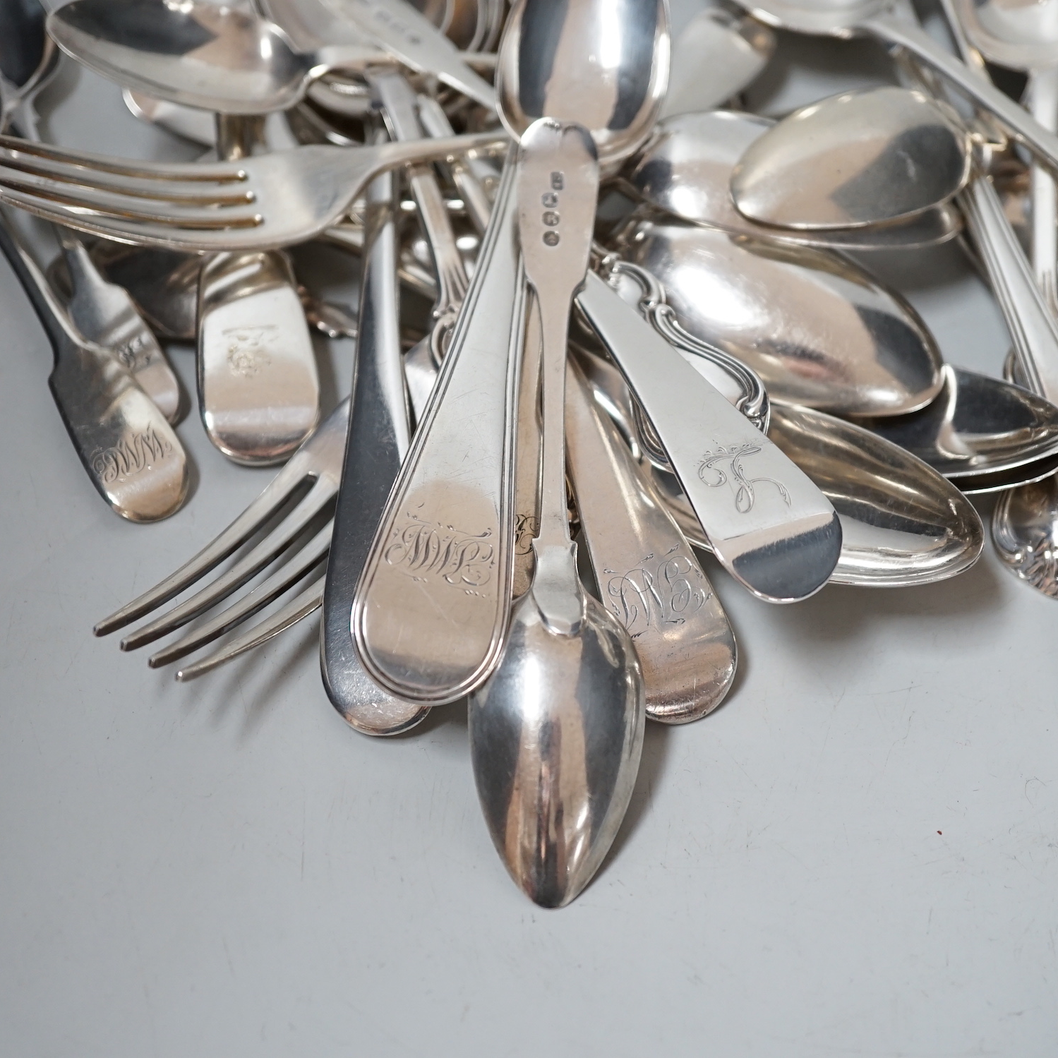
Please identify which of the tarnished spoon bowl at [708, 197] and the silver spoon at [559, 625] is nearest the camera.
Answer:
It looks like the silver spoon is nearer.
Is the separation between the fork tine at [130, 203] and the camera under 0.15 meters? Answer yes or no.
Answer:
no
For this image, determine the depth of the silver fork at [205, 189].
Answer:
The depth is 0.304 meters.
